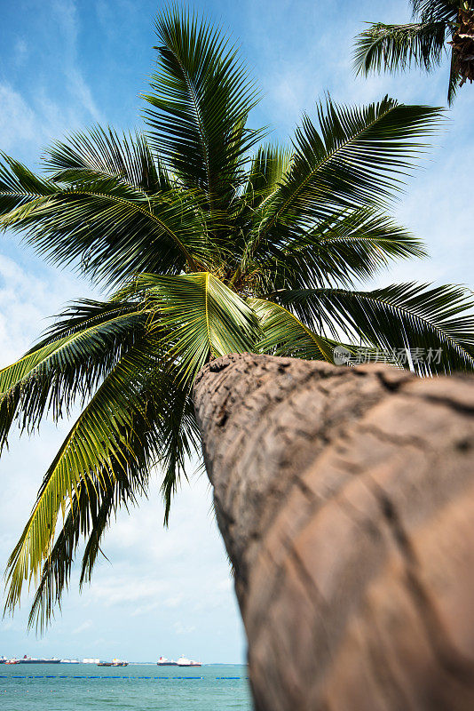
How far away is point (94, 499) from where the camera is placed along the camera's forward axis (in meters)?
5.36

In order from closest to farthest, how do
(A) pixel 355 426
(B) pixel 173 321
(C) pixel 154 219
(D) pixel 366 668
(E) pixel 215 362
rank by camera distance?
(D) pixel 366 668 → (A) pixel 355 426 → (E) pixel 215 362 → (B) pixel 173 321 → (C) pixel 154 219

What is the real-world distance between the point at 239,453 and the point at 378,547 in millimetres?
631

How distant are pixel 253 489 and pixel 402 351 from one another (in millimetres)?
5229

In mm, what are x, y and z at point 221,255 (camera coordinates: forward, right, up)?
(5566, -187, 1200)

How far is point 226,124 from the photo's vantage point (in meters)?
5.45

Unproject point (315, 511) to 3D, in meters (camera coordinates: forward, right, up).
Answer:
(0.55, 0.09, -0.19)

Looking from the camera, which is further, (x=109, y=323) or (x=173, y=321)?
(x=109, y=323)

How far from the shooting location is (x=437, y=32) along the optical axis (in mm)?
9680

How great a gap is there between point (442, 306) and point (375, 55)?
8.11 meters

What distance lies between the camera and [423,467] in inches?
17.9

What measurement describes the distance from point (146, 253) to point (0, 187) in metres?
1.75

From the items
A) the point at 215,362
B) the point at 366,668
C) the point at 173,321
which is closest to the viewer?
the point at 366,668

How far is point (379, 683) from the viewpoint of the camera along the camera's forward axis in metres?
0.36

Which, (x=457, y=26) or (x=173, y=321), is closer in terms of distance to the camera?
(x=173, y=321)

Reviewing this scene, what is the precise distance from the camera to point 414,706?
0.34 metres

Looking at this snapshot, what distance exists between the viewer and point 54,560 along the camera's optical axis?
208 inches

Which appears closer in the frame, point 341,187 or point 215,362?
point 215,362

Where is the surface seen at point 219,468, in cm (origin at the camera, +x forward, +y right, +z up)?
(116, -4, -28)

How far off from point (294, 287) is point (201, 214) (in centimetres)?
178

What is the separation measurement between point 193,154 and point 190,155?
0.17 ft

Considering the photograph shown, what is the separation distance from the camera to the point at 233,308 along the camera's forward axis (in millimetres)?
3547

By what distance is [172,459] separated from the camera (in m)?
6.58
